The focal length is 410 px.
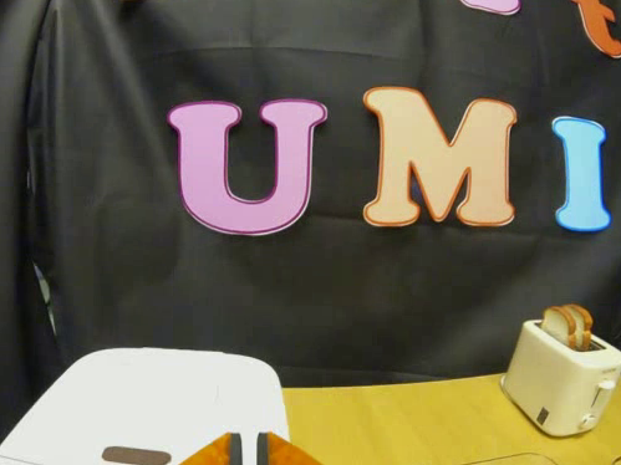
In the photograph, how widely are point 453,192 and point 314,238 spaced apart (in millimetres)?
319

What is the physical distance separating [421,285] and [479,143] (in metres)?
0.374

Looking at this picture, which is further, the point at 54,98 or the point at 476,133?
the point at 476,133

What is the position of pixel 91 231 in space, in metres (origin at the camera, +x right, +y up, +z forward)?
(-0.430, 0.008, 0.699)

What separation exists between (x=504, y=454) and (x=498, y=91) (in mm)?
815

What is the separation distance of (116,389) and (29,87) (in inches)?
27.88

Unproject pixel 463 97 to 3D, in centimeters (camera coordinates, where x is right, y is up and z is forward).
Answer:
(34.0, 33.4, 77.6)

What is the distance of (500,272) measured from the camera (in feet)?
2.762

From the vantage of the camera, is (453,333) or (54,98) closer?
(54,98)

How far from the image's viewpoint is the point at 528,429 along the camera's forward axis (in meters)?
0.552

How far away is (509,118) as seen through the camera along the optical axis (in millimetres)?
787

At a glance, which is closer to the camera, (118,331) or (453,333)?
(118,331)

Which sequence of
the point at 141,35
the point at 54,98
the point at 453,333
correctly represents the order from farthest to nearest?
the point at 453,333 → the point at 141,35 → the point at 54,98

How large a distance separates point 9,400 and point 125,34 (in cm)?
92.6

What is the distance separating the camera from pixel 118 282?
0.734 metres

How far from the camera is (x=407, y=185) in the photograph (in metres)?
0.795

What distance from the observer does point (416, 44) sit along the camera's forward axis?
75.2 cm

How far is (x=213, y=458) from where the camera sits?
111mm

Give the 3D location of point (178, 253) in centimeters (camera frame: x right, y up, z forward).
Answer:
(-27.4, -4.7, 79.2)

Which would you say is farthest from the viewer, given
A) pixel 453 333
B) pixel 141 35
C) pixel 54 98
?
pixel 453 333

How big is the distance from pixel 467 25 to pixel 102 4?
833mm

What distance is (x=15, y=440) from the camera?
0.196 m

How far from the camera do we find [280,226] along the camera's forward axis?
809 mm
